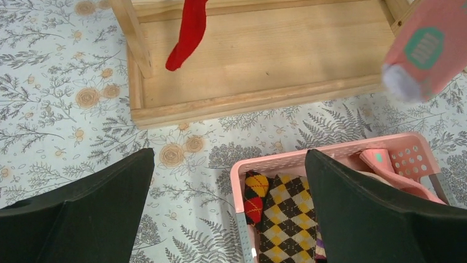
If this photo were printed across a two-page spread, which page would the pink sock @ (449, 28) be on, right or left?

right

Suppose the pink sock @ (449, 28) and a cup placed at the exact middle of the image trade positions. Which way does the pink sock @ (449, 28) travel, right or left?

left

